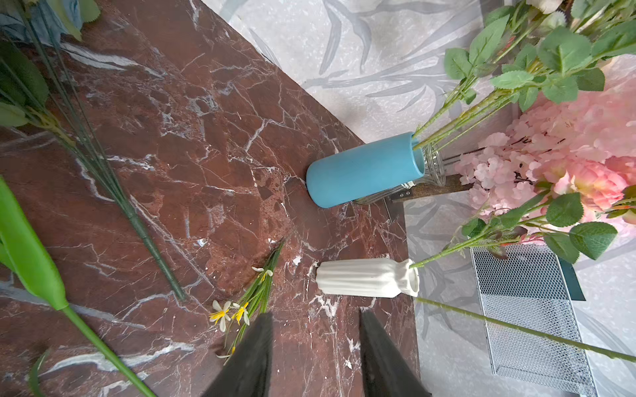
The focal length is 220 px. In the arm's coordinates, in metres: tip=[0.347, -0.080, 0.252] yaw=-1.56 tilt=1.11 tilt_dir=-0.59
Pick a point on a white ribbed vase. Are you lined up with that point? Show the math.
White ribbed vase: pixel (378, 277)
Spot straight below the gripper: (151, 302)
Offset right in the picture: about 0.265 m
Offset up in the picture: about 0.027 m
Picture right, in the arm's axes = (cos(yaw), sin(yaw)) = (cos(-1.56), sin(-1.56)) = (0.011, -1.000)
Picture up, in the arm's axes = (-sin(yaw), cos(yaw)) = (1.000, 0.011)
Move = offset right * picture right + offset up * picture up = 0.265 * (0.011, -1.000) + 0.027 * (1.000, 0.011) = (0.030, -0.265) m
Goal = tip + move = (0.347, -0.080) + (0.030, -0.265) = (0.377, -0.345) m
Length of the move = sqrt(0.030^2 + (-0.265)^2) = 0.267 m
Lined up (within 0.02 m)? 0.267 >= 0.02, so no
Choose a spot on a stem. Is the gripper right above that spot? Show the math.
Stem: pixel (67, 310)
Spot straight below the gripper: (151, 302)
Offset right in the picture: about -0.064 m
Offset up in the picture: about -0.003 m
Picture right, in the arm's axes = (cos(yaw), sin(yaw)) = (cos(-1.56), sin(-1.56)) = (0.011, -1.000)
Picture up, in the arm's axes = (-sin(yaw), cos(yaw)) = (1.000, 0.011)
Move = offset right * picture right + offset up * picture up = -0.064 * (0.011, -1.000) + (-0.003) * (1.000, 0.011) = (-0.004, 0.064) m
Goal = tip + move = (0.347, -0.080) + (-0.004, 0.064) = (0.343, -0.016) m
Length of the move = sqrt((-0.004)^2 + 0.064^2) = 0.064 m
Lined up (within 0.02 m)? 0.064 >= 0.02, so no
